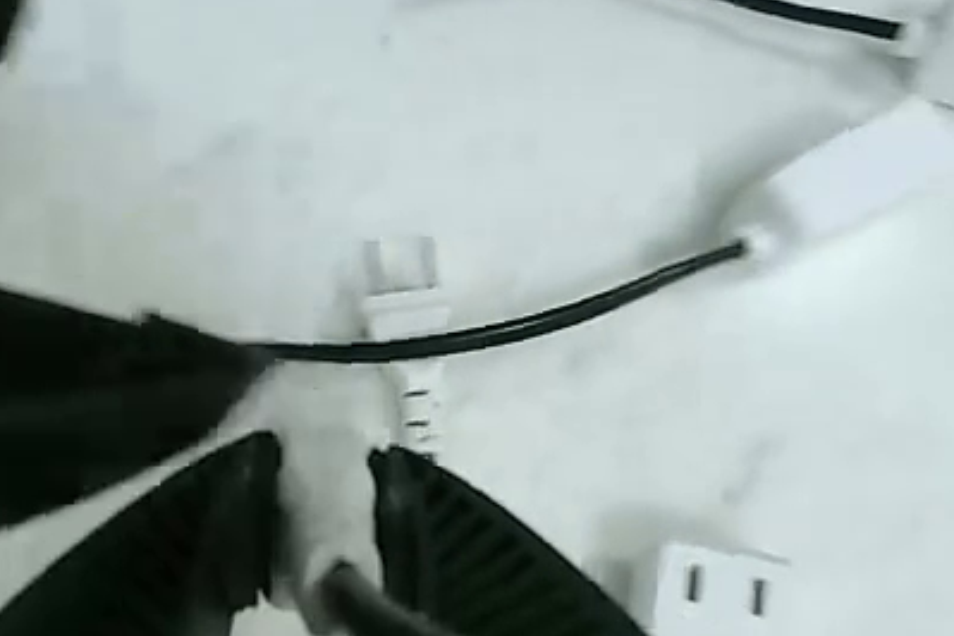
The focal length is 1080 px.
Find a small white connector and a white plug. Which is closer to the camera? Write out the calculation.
Small white connector: at (711, 606), depth ≈ 22.6 cm
White plug: at (869, 168), depth ≈ 25.7 cm
Comparison: 22.6 < 25.7
Closer: small white connector
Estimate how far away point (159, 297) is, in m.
0.267
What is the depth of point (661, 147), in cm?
28.7
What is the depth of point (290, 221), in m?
0.279
